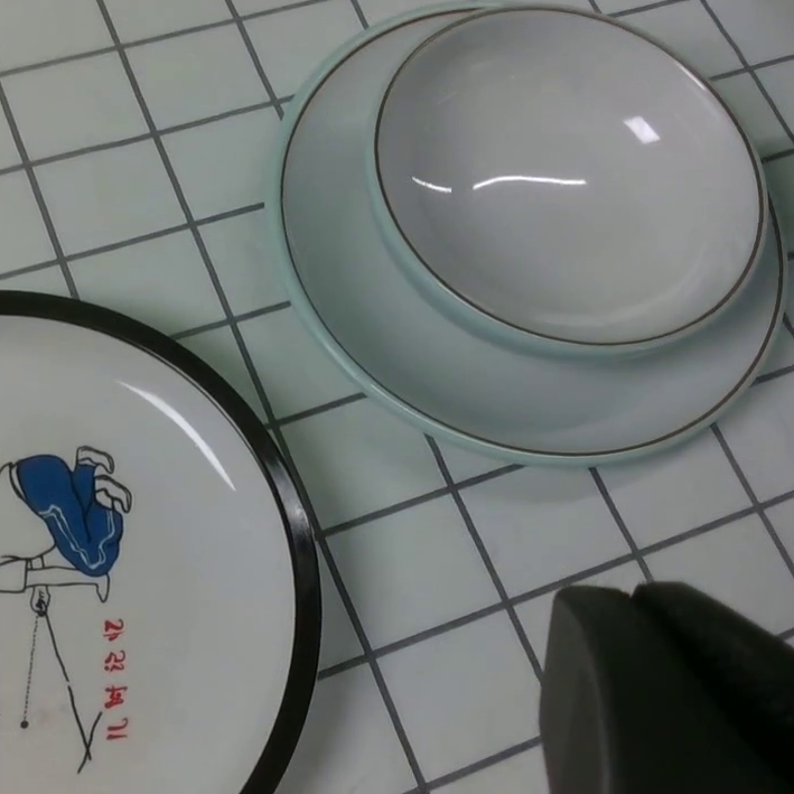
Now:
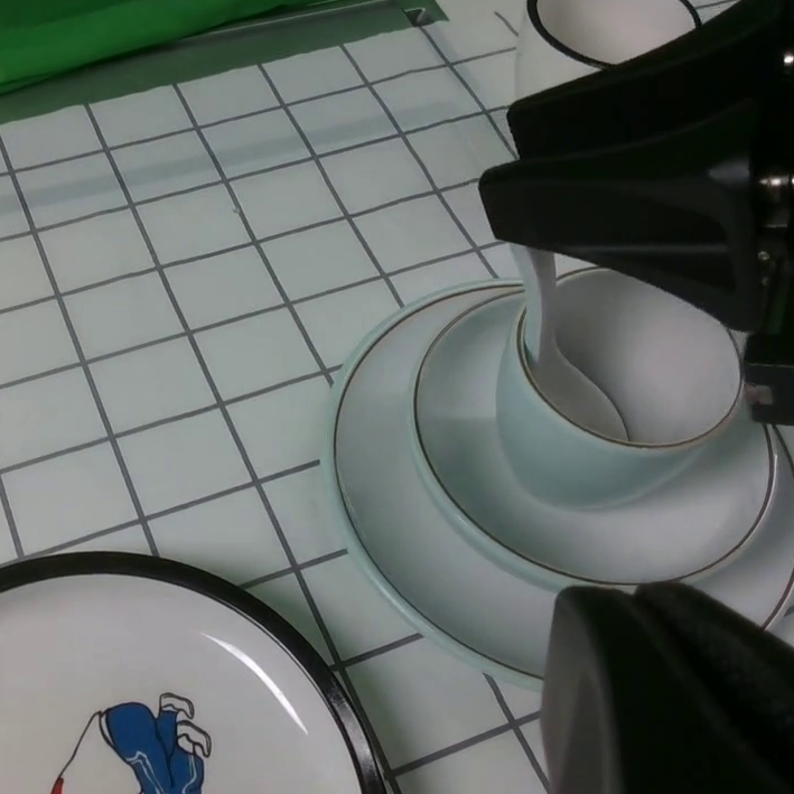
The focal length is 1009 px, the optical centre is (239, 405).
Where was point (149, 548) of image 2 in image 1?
[68, 290]
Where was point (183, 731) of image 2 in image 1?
[101, 486]
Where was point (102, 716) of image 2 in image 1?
[12, 467]
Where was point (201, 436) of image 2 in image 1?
[130, 169]
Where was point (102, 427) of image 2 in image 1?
[16, 152]
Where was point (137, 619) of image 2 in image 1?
[52, 367]
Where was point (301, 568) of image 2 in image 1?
[238, 320]
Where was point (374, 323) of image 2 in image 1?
[334, 46]
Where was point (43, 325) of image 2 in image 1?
out of view
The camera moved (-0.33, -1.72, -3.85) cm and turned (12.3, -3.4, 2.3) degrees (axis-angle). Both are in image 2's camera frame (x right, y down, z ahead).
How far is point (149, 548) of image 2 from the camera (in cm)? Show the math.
Same point in image 1: (68, 290)
Lens distortion: small
Without the rotation = (68, 290) rotated by (-12.3, 3.4, -2.3) degrees = (129, 513)
Parallax in y = 513 − 548 = -35 px
Pixels from centre = 513 − 405 = 108 px
Depth = (focal length × move down − pixels from centre × move ahead) ÷ parallax = (1009 × (-1.72) − 108 × (-3.85)) ÷ (-35) = (-1735.48 − (-415.8)) ÷ (-35) = -1319.68 ÷ (-35) = 37.7 cm
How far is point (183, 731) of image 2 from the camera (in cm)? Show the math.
Same point in image 1: (101, 486)
Lens distortion: small
Without the rotation = (101, 486) rotated by (-12.3, 3.4, -2.3) degrees = (165, 715)
Parallax in x = 165 − 183 = -18 px
Pixels from centre = 165 − 239 = -74 px
Depth = (focal length × move right − pixels from centre × move ahead) ÷ parallax = (1009 × (-0.33) − (-74) × (-3.85)) ÷ (-18) = (-332.97 − 284.9) ÷ (-18) = -617.87 ÷ (-18) = 34.3 cm
